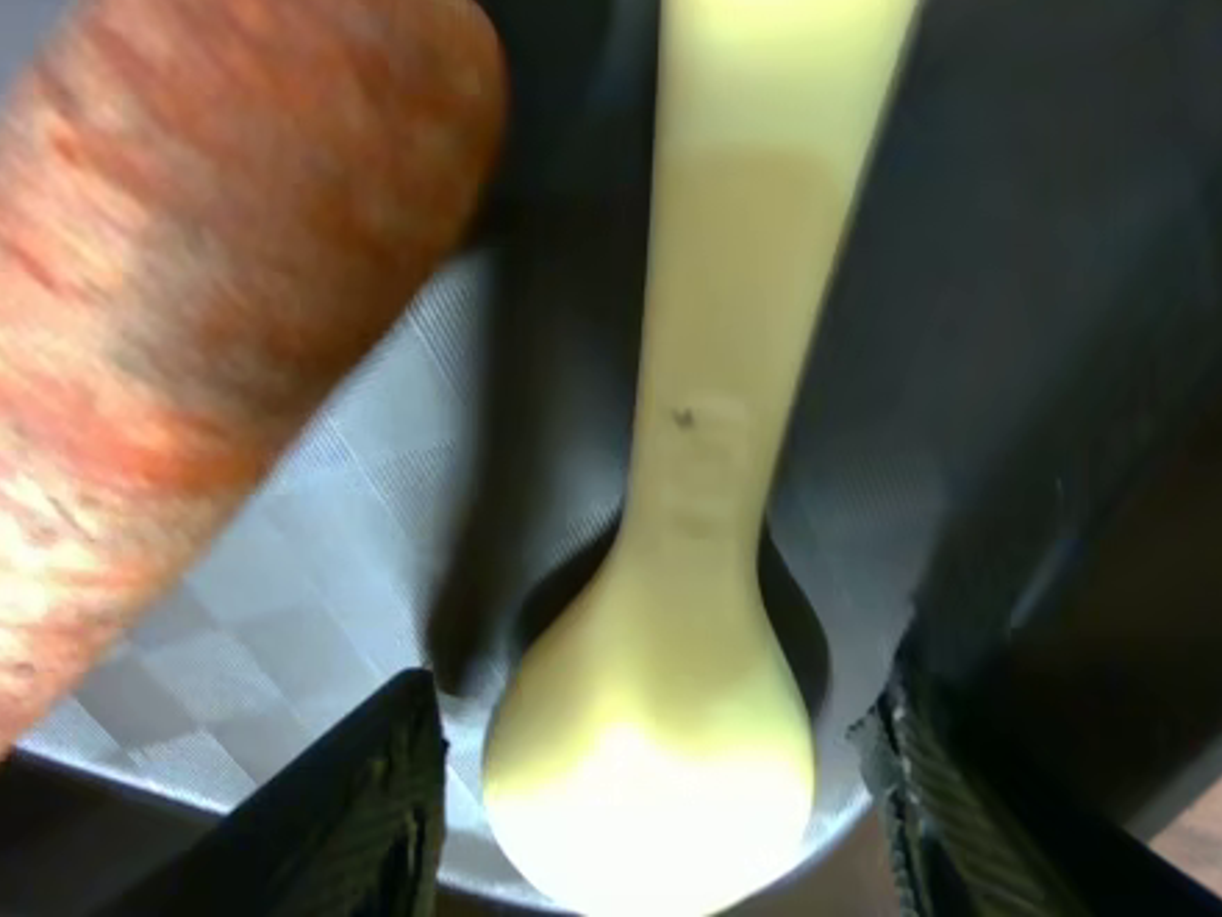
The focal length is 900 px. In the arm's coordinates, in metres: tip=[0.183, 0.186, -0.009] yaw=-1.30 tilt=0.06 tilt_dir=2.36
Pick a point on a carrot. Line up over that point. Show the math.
Carrot: pixel (201, 232)
Going straight down, the gripper lands at: (645, 743)
Error right in the picture: about -0.023 m
Error up in the picture: about 0.059 m
Picture right, in the arm's axes = (cos(yaw), sin(yaw)) = (cos(-1.30), sin(-1.30)) = (0.267, -0.964)
Picture up, in the arm's axes = (-sin(yaw), cos(yaw)) = (0.964, 0.267)
Move = error right * picture right + error up * picture up = -0.023 * (0.267, -0.964) + 0.059 * (0.964, 0.267) = (0.051, 0.038) m
Goal = tip + move = (0.183, 0.186) + (0.051, 0.038) = (0.234, 0.224) m
Length of the move = sqrt(0.051^2 + 0.038^2) = 0.064 m
Already lined up (within 0.02 m)? 0.064 >= 0.02, so no
